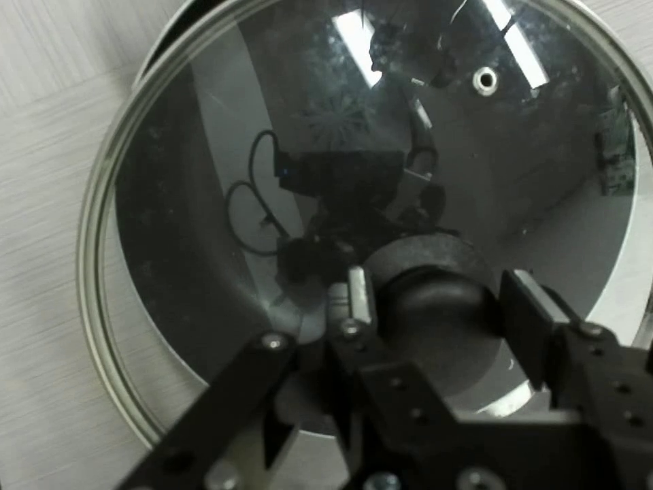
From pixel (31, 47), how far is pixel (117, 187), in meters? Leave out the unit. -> 0.158
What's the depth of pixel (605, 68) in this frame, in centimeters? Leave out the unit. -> 19.8
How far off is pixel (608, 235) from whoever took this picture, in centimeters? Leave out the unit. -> 21.1
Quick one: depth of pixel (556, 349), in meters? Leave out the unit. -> 0.127
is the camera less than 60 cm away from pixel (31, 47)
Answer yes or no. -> yes
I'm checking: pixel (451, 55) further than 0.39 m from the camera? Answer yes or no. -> no
